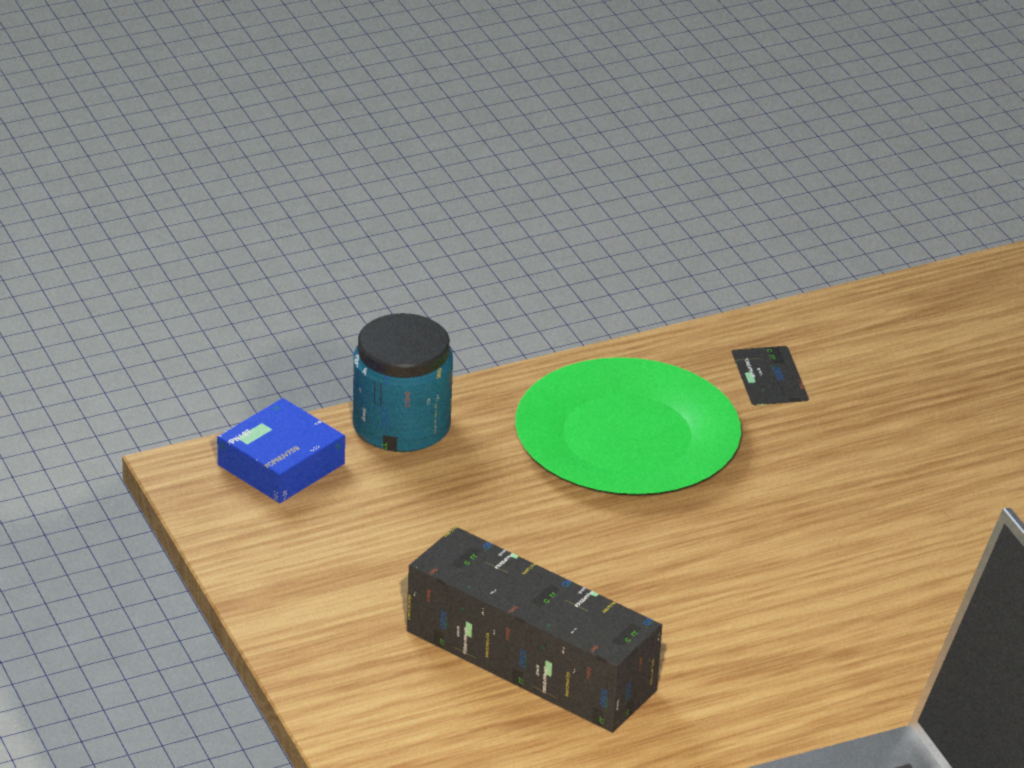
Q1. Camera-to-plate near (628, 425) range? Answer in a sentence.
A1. The distance between the lens and the plate near (628, 425) is 329 cm.

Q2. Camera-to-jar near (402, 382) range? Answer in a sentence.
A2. The distance between the lens and the jar near (402, 382) is 320 cm.

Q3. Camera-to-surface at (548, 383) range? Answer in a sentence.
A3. The distance between the lens and the surface at (548, 383) is 332 cm.

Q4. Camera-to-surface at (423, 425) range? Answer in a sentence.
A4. The distance between the lens and the surface at (423, 425) is 323 cm.

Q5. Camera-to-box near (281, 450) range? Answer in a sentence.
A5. The distance between the lens and the box near (281, 450) is 319 cm.

